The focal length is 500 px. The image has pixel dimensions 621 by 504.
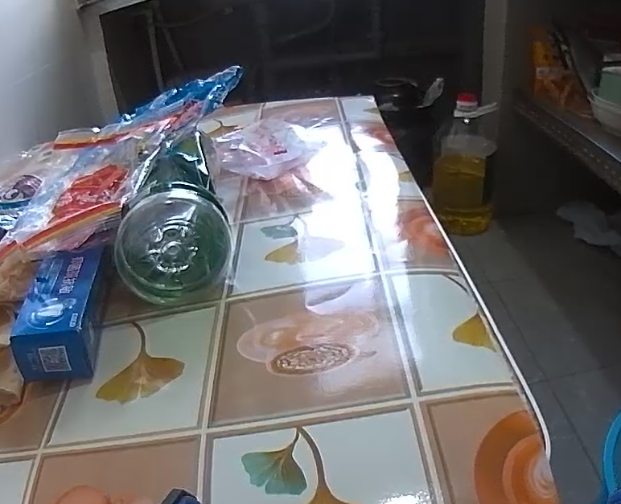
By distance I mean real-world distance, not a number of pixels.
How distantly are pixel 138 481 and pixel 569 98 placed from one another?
111.6cm

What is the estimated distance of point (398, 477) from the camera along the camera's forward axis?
207 mm

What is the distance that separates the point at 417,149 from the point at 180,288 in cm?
122.6

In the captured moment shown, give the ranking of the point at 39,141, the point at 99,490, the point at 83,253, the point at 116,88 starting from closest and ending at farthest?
the point at 99,490 → the point at 83,253 → the point at 39,141 → the point at 116,88

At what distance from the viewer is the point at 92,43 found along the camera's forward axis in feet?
3.925

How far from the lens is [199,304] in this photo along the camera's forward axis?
0.334 metres

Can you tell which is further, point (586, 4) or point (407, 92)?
point (407, 92)

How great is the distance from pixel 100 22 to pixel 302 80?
0.727 meters

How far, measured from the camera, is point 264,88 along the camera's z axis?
1688mm

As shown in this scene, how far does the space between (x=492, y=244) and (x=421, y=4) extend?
86.7 cm

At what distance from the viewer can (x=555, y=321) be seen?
0.956 meters

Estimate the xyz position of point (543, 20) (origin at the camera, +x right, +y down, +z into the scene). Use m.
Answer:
(0.520, -0.599, 1.027)

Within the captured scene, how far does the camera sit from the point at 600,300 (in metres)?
0.989

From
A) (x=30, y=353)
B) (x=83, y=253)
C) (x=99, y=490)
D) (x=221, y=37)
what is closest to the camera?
(x=99, y=490)

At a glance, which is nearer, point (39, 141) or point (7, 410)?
point (7, 410)

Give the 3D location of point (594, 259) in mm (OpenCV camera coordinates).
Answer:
(712, -8, 1115)

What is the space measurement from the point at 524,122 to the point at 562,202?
303 mm

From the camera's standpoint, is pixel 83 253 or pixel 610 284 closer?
pixel 83 253

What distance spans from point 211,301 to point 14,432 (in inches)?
6.30

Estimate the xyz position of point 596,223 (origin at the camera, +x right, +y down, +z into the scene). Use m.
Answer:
(0.757, -0.107, 1.185)

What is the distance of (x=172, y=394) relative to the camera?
0.266 meters

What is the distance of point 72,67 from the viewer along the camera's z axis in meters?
1.079

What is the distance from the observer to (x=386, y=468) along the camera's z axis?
0.694 ft
